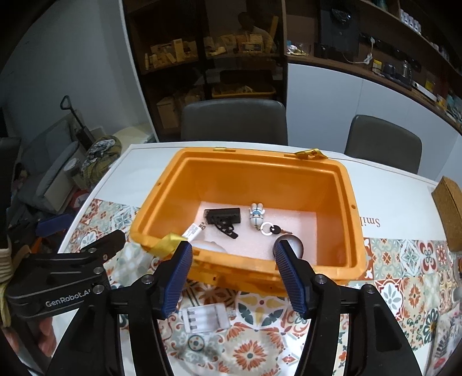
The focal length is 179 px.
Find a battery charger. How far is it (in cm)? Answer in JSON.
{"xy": [206, 318], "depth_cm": 24.8}
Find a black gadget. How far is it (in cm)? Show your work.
Pixel: (222, 218)
Opposite edges: (209, 224), (239, 223)
Size in the image = √((239 - 209)² + (224 - 223)²) = 30 px
Physical size ≈ 6.0 cm
Distance from the camera = focal length × physical size / size in the image = 179 × 6.0 / 30 = 35.8 cm
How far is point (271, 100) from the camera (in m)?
0.53
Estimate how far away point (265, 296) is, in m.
0.27
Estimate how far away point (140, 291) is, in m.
0.07
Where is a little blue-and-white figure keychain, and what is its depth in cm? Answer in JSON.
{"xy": [256, 217], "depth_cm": 33.2}
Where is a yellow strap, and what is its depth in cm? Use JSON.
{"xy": [168, 244], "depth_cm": 18.5}
